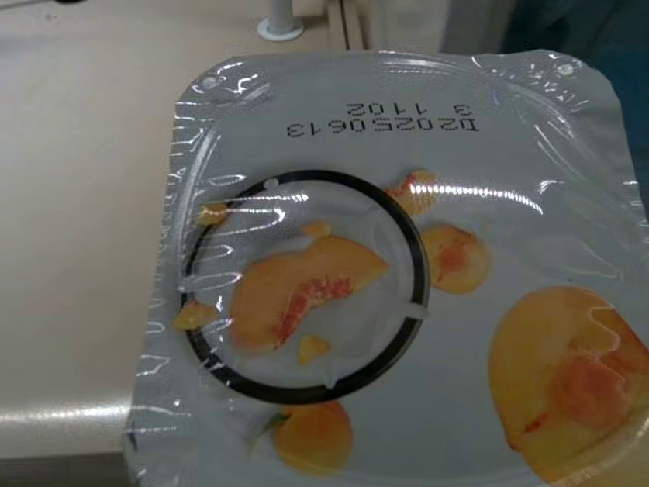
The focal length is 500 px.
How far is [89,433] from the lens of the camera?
340 mm

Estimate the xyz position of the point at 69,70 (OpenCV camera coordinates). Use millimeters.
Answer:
(-292, -197, 579)

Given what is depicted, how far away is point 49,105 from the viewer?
54.3 centimetres

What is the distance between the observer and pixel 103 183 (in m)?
0.474

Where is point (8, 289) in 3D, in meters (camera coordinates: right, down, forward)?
(-0.255, 0.037, 0.408)

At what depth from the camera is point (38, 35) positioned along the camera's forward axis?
24.47 inches

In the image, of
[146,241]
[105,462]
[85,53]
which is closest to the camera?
[105,462]

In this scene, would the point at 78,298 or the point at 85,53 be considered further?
the point at 85,53

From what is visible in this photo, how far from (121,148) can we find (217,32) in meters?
0.212

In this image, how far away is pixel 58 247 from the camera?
43.1 centimetres

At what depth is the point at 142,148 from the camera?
0.500 meters

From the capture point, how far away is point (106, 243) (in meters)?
0.433

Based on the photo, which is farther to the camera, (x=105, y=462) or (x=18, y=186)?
(x=18, y=186)

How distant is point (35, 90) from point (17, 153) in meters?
0.101

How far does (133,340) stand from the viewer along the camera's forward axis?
14.94 inches

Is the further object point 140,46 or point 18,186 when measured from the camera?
point 140,46

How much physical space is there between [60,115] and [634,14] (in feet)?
1.875

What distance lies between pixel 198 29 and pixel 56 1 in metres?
0.213

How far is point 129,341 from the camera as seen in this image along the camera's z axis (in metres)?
0.379

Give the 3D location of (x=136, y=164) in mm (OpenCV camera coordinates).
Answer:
(-180, -76, 487)

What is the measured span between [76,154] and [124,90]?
102 millimetres

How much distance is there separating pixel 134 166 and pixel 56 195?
7.4 centimetres

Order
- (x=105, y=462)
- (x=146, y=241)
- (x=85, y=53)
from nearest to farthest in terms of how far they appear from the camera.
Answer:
1. (x=105, y=462)
2. (x=146, y=241)
3. (x=85, y=53)
